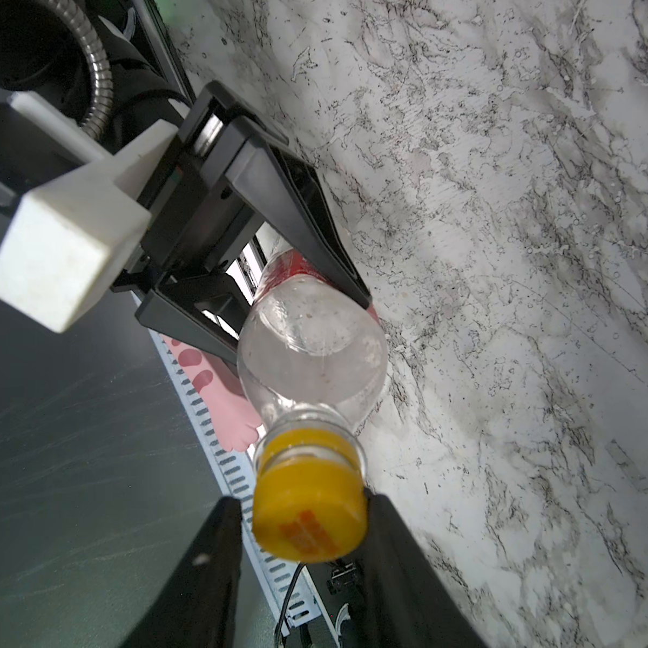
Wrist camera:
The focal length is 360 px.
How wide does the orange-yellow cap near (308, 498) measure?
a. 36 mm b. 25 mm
b. 25 mm
